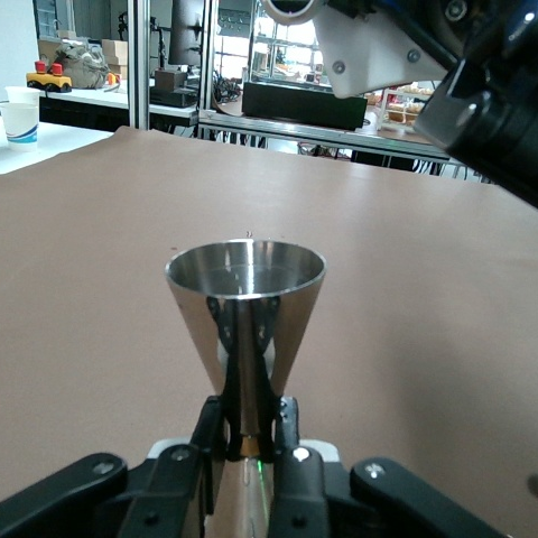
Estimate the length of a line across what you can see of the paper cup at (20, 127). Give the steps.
Actual size ≈ 5.8 cm
Opposite edges: (5, 127), (36, 127)
Size in pixels = 36 − 5 = 31 px
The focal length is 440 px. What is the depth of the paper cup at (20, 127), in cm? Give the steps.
Depth = focal length × actual size ÷ size in pixels = 440 × 5.8 ÷ 31 = 82.3 cm
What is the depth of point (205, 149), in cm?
104.6
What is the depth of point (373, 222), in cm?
70.9
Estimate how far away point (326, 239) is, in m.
0.614
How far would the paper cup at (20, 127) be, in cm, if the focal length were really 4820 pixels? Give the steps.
Depth = focal length × actual size ÷ size in pixels = 4820 × 5.8 ÷ 31 = 901.8 cm
